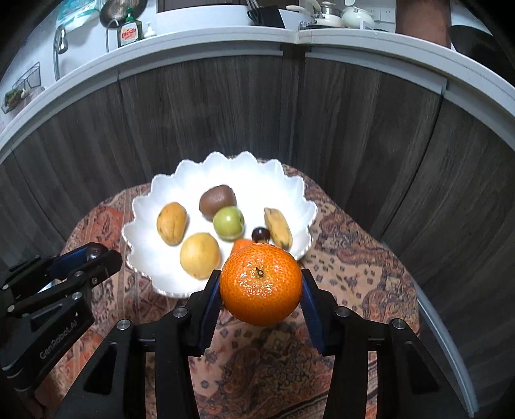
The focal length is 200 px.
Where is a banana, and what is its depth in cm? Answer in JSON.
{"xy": [276, 223], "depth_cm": 28.4}
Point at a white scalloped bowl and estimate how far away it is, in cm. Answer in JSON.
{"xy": [260, 185], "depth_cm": 35.6}
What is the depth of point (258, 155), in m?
0.574
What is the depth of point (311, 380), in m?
0.171
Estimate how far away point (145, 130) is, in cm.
38.1
